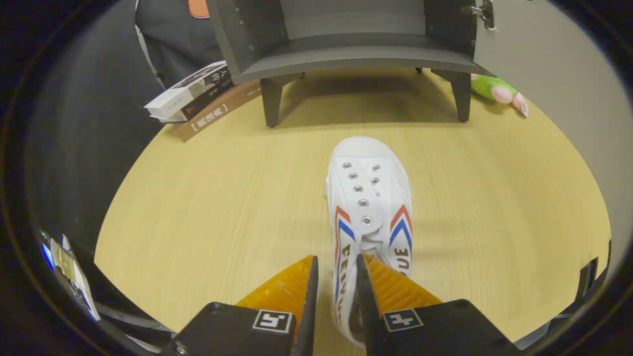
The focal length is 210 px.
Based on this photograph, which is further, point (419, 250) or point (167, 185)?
point (167, 185)

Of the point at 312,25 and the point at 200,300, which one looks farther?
the point at 312,25

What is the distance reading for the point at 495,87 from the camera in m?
0.252

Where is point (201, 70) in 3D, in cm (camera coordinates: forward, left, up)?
(44.7, 32.6, 34.0)

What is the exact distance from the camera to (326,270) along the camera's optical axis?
0.584 feet

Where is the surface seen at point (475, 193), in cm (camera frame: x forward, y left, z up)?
(20.2, -19.0, -2.1)

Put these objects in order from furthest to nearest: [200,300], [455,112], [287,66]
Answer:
[455,112]
[287,66]
[200,300]

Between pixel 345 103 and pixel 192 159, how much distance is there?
30.6 centimetres

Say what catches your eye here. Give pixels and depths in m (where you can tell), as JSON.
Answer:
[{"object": "shoe", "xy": [368, 211]}, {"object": "table", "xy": [202, 211], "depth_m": 0.251}, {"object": "cabinet", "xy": [351, 12]}]

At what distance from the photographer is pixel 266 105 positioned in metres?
0.307

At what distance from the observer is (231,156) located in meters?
0.316

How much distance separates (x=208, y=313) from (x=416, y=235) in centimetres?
19.0

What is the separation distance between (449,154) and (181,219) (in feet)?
1.271

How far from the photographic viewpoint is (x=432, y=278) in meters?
0.151

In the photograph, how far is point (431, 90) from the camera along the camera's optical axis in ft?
1.187

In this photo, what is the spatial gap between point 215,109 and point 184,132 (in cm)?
8.8

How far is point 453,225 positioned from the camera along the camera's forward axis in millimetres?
182

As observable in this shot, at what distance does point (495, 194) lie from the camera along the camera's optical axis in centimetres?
19.3
